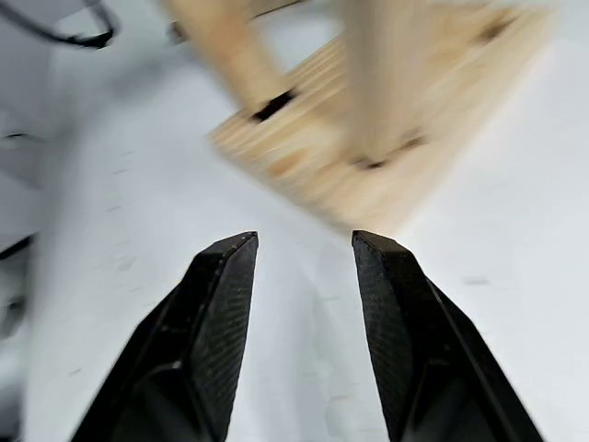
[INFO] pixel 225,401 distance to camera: 3 inches
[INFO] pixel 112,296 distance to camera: 7 inches
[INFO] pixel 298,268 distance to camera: 6 inches
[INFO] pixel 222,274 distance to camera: 3 inches
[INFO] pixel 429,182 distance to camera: 6 inches
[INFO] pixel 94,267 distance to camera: 7 inches
